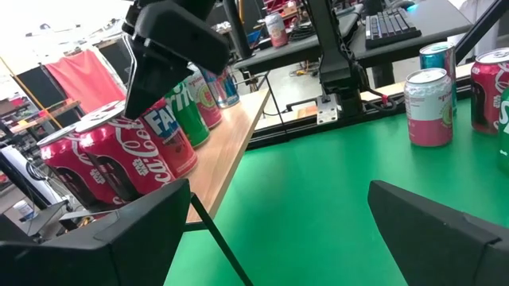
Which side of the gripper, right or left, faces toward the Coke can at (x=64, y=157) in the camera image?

left

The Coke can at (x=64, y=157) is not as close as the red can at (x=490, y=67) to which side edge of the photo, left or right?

right

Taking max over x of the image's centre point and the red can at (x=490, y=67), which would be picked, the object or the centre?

the object

